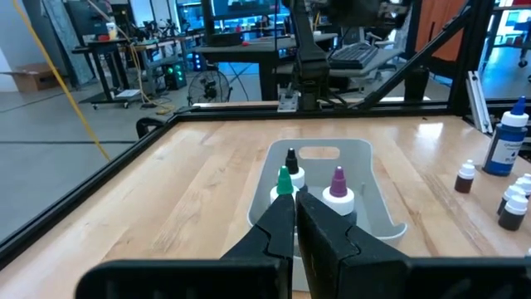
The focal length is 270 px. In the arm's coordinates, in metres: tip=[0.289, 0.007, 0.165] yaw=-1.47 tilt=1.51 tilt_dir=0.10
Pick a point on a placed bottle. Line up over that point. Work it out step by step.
Placed bottle: pixel (338, 195)
Where the gripper would land: below the image
Error right in the image: about 0.048 m
Error up in the image: about 0.112 m
Image right, in the arm's axes = (cos(yaw), sin(yaw)) = (cos(-1.47), sin(-1.47)) = (0.101, -0.995)
Image up, in the arm's axes = (-sin(yaw), cos(yaw)) = (0.995, 0.101)
Move = error right * image right + error up * image up = 0.048 * (0.101, -0.995) + 0.112 * (0.995, 0.101) = (0.116, -0.036) m
New position = tip + move = (0.289, 0.007) + (0.116, -0.036) = (0.405, -0.029) m
Length of the move = sqrt(0.116^2 + (-0.036)^2) = 0.121 m
Already lined up (within 0.02 m)? 0.121 >= 0.02, so no
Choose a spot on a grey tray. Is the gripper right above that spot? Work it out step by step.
Grey tray: pixel (354, 159)
Where the gripper would land: below the image
Error right in the image: about 0.107 m
Error up in the image: about 0.255 m
Image right, in the arm's axes = (cos(yaw), sin(yaw)) = (cos(-1.47), sin(-1.47)) = (0.101, -0.995)
Image up, in the arm's axes = (-sin(yaw), cos(yaw)) = (0.995, 0.101)
Move = error right * image right + error up * image up = 0.107 * (0.101, -0.995) + 0.255 * (0.995, 0.101) = (0.265, -0.081) m
New position = tip + move = (0.289, 0.007) + (0.265, -0.081) = (0.554, -0.074) m
Length of the move = sqrt(0.265^2 + (-0.081)^2) = 0.277 m
Lined up (within 0.02 m)? 0.277 >= 0.02, so no
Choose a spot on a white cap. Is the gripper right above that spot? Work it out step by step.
White cap: pixel (467, 170)
Where the gripper would land: below the image
Error right in the image: about 0.267 m
Error up in the image: about 0.245 m
Image right, in the arm's axes = (cos(yaw), sin(yaw)) = (cos(-1.47), sin(-1.47)) = (0.101, -0.995)
Image up, in the arm's axes = (-sin(yaw), cos(yaw)) = (0.995, 0.101)
Move = error right * image right + error up * image up = 0.267 * (0.101, -0.995) + 0.245 * (0.995, 0.101) = (0.271, -0.241) m
New position = tip + move = (0.289, 0.007) + (0.271, -0.241) = (0.560, -0.234) m
Length of the move = sqrt(0.271^2 + (-0.241)^2) = 0.363 m
Lined up (within 0.02 m)? 0.363 >= 0.02, so no
